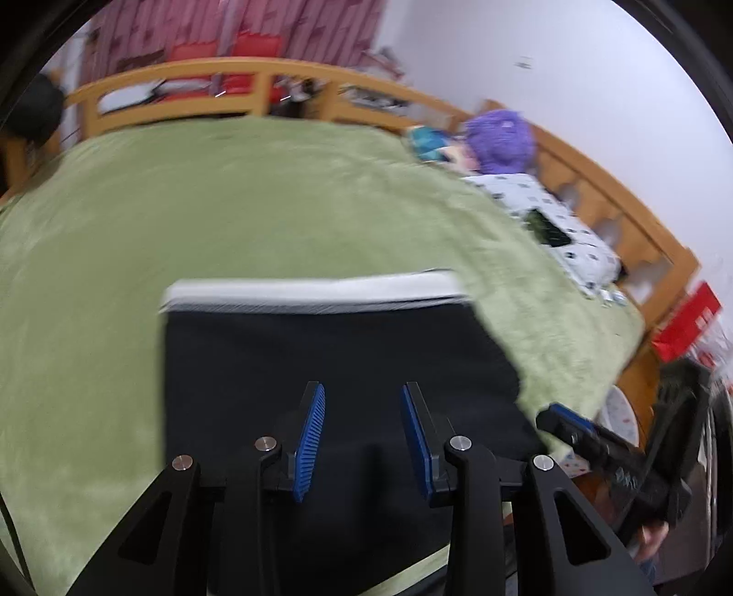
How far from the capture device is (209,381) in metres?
0.20

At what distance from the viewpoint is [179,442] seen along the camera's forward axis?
16.5 cm

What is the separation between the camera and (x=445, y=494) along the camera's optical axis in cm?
6.2

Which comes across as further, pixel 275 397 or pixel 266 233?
pixel 266 233

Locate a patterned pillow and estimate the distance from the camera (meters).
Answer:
(550, 220), 0.802 meters

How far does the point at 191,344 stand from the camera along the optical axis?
8.43 inches

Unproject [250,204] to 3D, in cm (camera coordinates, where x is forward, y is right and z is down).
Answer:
(44.1, -19.7, -20.1)

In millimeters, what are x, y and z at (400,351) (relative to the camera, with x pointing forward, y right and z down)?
(242, 33, 29)

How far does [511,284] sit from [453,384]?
381 mm

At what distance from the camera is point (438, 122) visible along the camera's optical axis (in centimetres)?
128.2

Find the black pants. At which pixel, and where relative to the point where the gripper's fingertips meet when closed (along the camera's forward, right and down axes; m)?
(330, 362), offset (0.094, -0.025, 0.001)

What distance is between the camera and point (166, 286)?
284 millimetres

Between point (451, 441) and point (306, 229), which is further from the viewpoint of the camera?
point (306, 229)

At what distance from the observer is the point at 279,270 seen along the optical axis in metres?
0.36

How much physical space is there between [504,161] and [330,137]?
79.7 centimetres

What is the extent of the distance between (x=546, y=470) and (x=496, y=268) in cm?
54.8

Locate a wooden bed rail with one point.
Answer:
[257, 83]

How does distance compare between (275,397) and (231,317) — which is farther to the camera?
(231,317)

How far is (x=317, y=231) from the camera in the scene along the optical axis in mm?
436

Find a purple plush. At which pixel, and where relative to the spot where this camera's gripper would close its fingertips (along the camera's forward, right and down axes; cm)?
(500,142), offset (84.6, 62.3, -82.8)

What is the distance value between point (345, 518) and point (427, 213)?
60.9cm

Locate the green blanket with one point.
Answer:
(229, 206)
